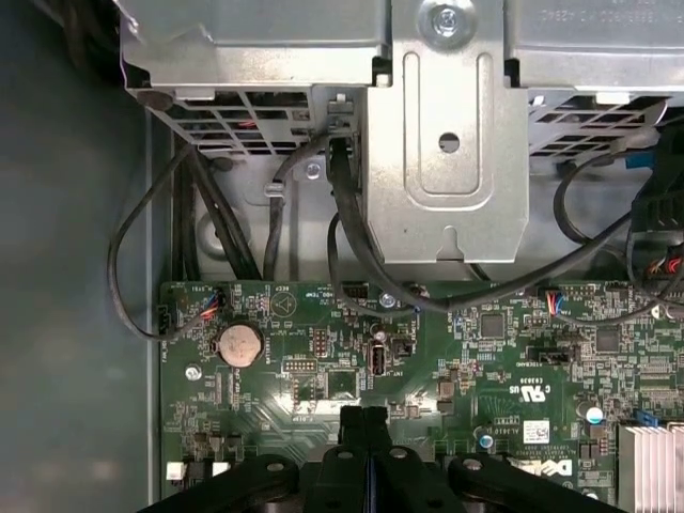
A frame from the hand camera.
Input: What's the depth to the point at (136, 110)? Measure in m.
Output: Around 0.186 meters.
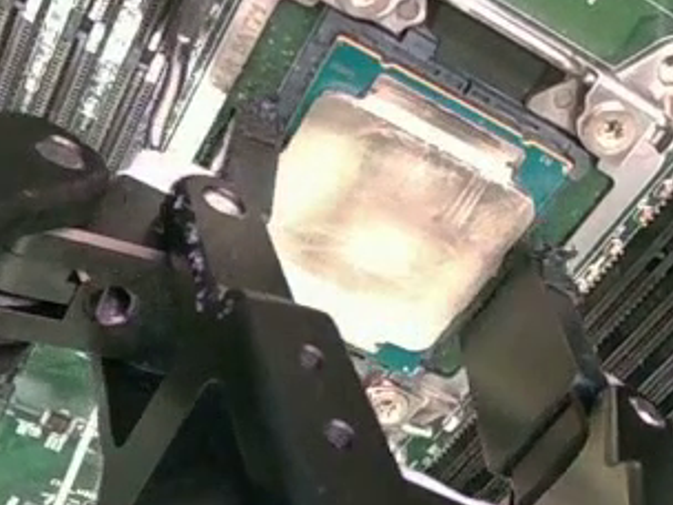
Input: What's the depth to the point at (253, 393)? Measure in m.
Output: Around 0.081 meters.
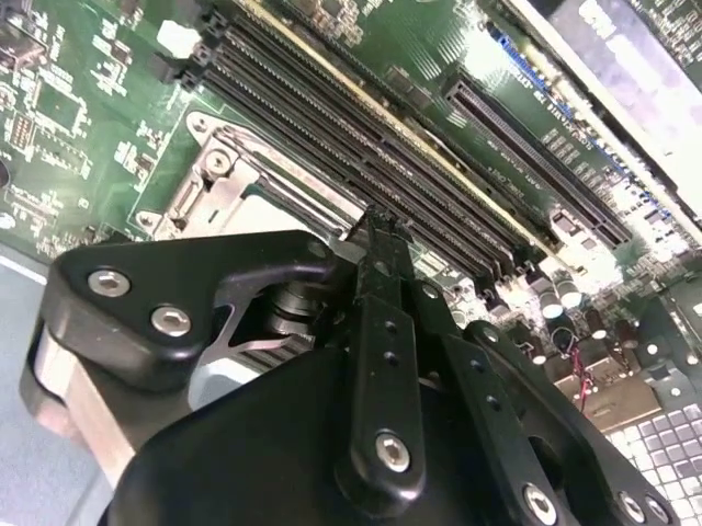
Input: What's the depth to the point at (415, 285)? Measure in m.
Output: Around 0.122 meters.
